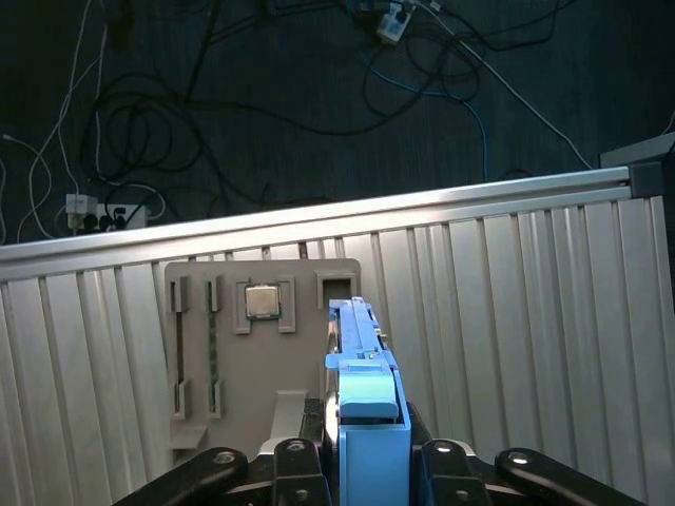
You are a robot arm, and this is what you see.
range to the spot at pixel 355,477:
109 mm.
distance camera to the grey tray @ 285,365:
445 mm.
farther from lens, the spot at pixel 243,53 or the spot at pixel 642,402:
The spot at pixel 243,53.
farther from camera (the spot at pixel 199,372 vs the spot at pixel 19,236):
The spot at pixel 19,236.
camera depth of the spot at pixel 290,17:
1275 mm.
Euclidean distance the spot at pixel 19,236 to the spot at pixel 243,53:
885 mm.
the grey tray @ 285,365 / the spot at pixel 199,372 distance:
90 mm.
